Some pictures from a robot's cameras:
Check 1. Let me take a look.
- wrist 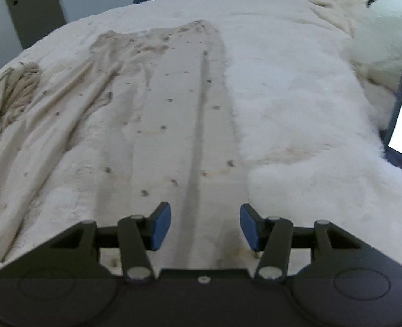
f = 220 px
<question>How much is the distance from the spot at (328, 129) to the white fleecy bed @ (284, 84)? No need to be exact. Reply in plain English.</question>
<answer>Around 11 centimeters, point to point.</answer>
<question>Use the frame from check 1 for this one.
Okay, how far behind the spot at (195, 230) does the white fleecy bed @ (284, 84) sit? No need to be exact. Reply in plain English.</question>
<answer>Roughly 13 centimeters.</answer>
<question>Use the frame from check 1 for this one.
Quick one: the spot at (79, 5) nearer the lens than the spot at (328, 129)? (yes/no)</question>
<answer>no</answer>
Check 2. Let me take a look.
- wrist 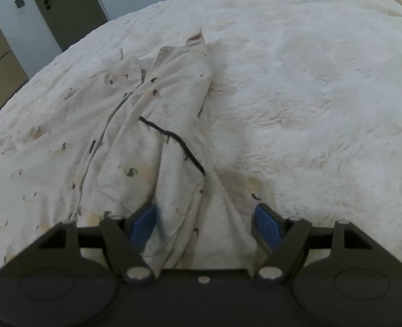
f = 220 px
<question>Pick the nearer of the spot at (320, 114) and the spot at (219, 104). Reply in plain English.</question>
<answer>The spot at (320, 114).</answer>
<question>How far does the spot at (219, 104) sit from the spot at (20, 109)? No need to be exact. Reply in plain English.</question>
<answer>Estimated: 67 centimeters.</answer>
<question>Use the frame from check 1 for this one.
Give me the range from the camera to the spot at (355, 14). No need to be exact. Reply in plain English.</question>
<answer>Somewhere near 48 centimeters.</answer>
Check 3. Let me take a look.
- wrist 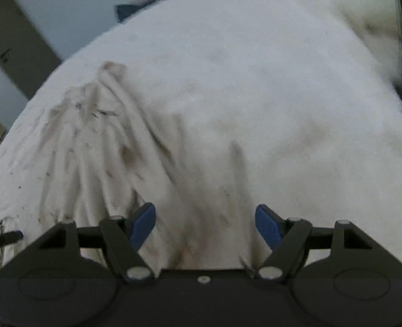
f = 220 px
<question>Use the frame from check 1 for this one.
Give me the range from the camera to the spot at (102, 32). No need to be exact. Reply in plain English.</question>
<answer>Looks like 66 centimeters.</answer>
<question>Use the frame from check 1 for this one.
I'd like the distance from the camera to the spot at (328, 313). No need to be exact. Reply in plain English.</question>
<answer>That's 4 centimeters.</answer>
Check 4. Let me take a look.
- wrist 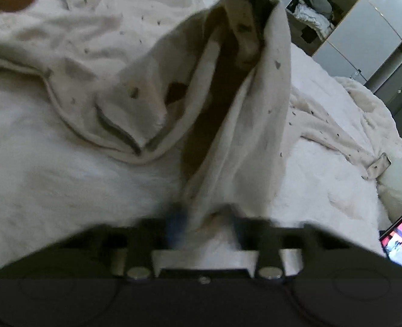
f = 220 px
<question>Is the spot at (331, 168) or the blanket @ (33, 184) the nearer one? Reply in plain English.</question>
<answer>Should be the blanket @ (33, 184).</answer>
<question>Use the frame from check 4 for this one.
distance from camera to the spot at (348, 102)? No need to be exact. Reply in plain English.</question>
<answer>I'd estimate 84 centimeters.</answer>
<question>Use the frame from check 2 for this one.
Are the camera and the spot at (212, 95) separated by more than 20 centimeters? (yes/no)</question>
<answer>yes</answer>
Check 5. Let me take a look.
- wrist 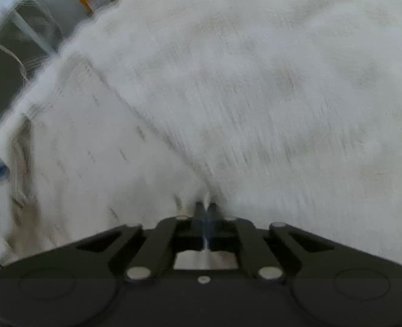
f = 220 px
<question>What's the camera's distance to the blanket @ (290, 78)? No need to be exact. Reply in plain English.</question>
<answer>About 20 centimeters.</answer>
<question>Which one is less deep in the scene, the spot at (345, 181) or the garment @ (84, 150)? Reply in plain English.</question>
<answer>The spot at (345, 181).</answer>
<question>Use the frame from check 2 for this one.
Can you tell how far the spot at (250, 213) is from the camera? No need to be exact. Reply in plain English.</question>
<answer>The depth is 14 centimeters.</answer>
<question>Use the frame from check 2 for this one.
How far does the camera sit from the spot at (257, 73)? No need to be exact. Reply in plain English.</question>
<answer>Its depth is about 25 centimeters.</answer>
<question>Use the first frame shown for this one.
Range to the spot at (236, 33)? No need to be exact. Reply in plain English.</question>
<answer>Estimated at 46 centimeters.</answer>
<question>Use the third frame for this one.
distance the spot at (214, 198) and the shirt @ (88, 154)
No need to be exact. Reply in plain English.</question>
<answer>Somewhere around 23 centimeters.</answer>
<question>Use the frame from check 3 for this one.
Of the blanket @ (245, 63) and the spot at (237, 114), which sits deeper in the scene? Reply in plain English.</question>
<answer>I'd go with the blanket @ (245, 63).</answer>
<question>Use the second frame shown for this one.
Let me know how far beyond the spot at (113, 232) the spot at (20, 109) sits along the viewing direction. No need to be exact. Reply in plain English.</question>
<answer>It's 45 centimeters farther away.</answer>
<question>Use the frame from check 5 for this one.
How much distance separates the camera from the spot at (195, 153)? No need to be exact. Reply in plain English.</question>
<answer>Close to 21 centimeters.</answer>
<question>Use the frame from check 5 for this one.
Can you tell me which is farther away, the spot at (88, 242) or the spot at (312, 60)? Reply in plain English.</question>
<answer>The spot at (312, 60) lies farther out.</answer>
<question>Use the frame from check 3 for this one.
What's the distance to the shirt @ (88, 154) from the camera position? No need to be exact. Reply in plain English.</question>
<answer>Somewhere near 34 centimeters.</answer>
